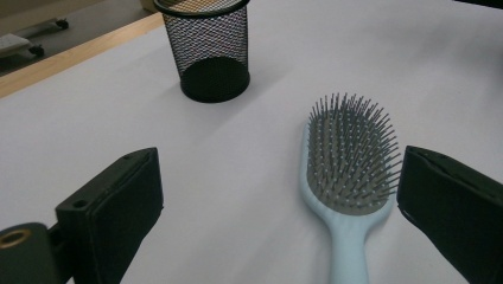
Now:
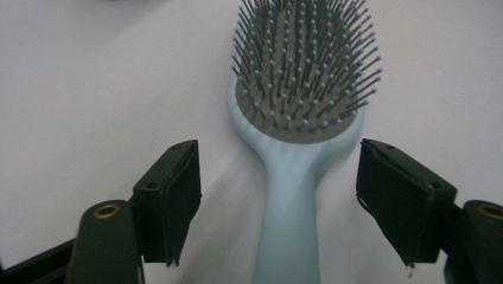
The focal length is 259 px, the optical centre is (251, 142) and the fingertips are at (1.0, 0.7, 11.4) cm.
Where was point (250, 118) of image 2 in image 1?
[319, 197]
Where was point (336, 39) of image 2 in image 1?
[373, 149]
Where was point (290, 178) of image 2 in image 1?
[348, 243]
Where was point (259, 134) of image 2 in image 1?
[325, 207]
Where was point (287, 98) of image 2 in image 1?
[343, 187]
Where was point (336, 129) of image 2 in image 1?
[376, 209]
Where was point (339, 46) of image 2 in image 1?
[375, 154]
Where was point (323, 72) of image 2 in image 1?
[366, 172]
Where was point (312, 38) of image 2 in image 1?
[357, 150]
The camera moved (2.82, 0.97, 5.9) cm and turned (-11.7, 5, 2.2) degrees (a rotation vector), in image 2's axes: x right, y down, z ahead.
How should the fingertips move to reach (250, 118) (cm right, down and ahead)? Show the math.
In image 1: (319, 197)
Lens distortion: small
With the camera's turn undone = (319, 197) rotated by (11.7, -5, -2.2) degrees = (295, 141)
Disparity in x = 295 − 250 = 45 px
Pixels from centre = 295 − 251 = 44 px
Depth = (focal length × move right − pixels from centre × move ahead) ÷ disparity = (259 × 2.82 − 44 × 5.9) ÷ 45 = (730.38 − 259.6) ÷ 45 = 470.78 ÷ 45 = 10.5 cm
Right of the camera = (x − centre x) × depth ÷ focal length = (250 − 251) × 10.5 ÷ 259 = 0.0 cm
Down from the camera = (y − centre y) × depth ÷ focal length = (118 − 142) × 10.5 ÷ 259 = -1.0 cm
From the fingertips = (right, down, depth) − fingertips = (0.0, -1.0, 10.5) − (1.0, 0.7, 11.4) = (-1.0, -1.7, -0.9) cm
If I closed now, would that point be between the fingertips? no
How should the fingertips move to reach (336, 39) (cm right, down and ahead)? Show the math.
In image 1: (373, 149)
Lens distortion: small
With the camera's turn undone = (373, 149) rotated by (11.7, -5, -2.2) degrees = (347, 92)
Disparity in y = 92 − 39 = 53 px
Pixels from centre = 92 − 142 = -50 px
Depth = (focal length × move down − pixels from centre × move ahead) ÷ disparity = (259 × 0.97 − (-50) × 5.9) ÷ 53 = (251.23 − (-295)) ÷ 53 = 546.23 ÷ 53 = 10.3 cm
Right of the camera = (x − centre x) × depth ÷ focal length = (336 − 251) × 10.3 ÷ 259 = 3.4 cm
Down from the camera = (y − centre y) × depth ÷ focal length = (39 − 142) × 10.3 ÷ 259 = -4.1 cm
From the fingertips = (right, down, depth) − fingertips = (3.4, -4.1, 10.3) − (1.0, 0.7, 11.4) = (2.4, -4.8, -1.1) cm
If I closed now, would that point be between the fingertips? no
